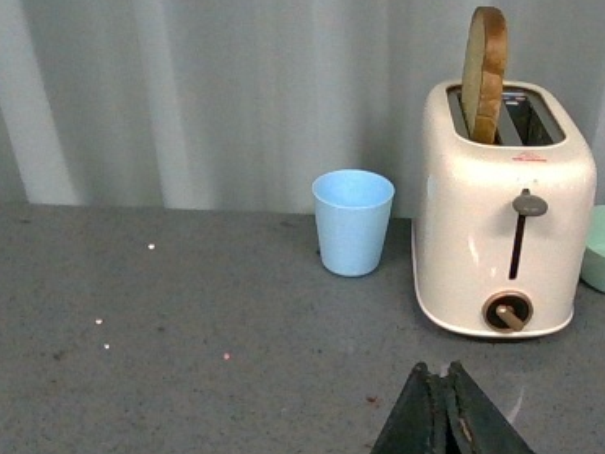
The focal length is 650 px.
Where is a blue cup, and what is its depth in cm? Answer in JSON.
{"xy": [358, 236], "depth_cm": 59.8}
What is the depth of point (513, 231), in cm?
48.5
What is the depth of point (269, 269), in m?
0.64
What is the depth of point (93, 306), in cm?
57.6
